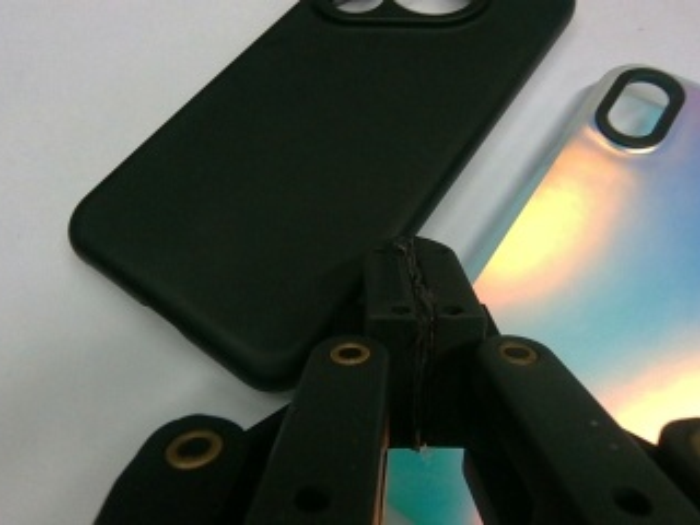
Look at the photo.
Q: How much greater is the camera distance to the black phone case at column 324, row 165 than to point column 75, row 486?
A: 23 millimeters
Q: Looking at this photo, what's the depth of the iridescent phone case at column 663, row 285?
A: 119 millimeters
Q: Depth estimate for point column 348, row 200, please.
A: 123 millimeters
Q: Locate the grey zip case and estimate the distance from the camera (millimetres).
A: not visible
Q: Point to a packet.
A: not in frame
